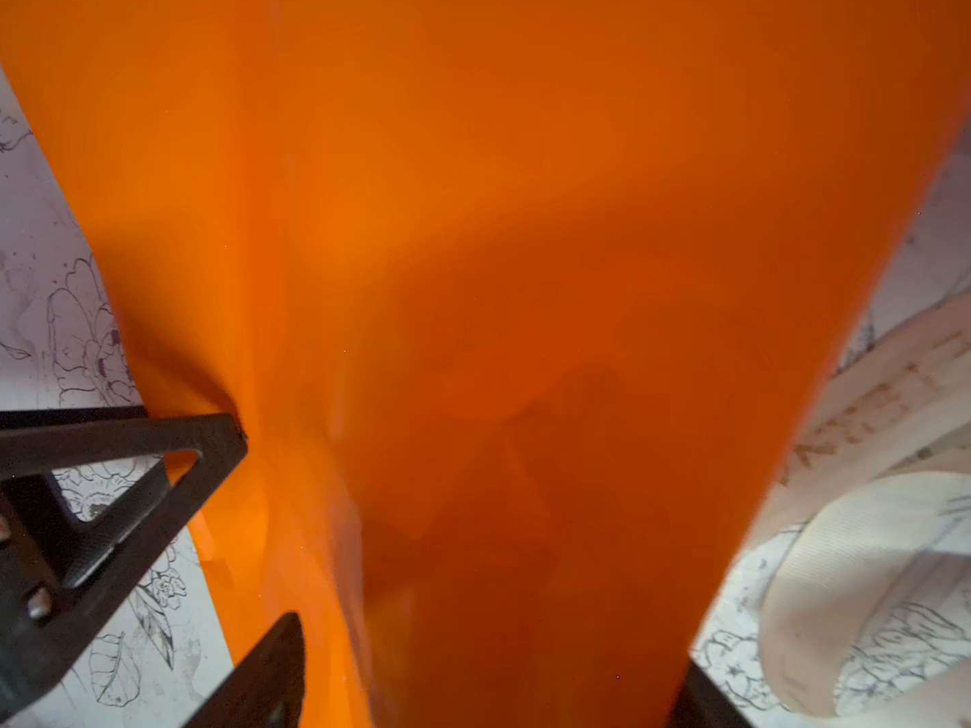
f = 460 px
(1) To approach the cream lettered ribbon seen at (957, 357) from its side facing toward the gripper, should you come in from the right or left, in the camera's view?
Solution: Left.
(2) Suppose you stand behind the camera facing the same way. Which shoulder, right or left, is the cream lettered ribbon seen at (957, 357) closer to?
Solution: Right.
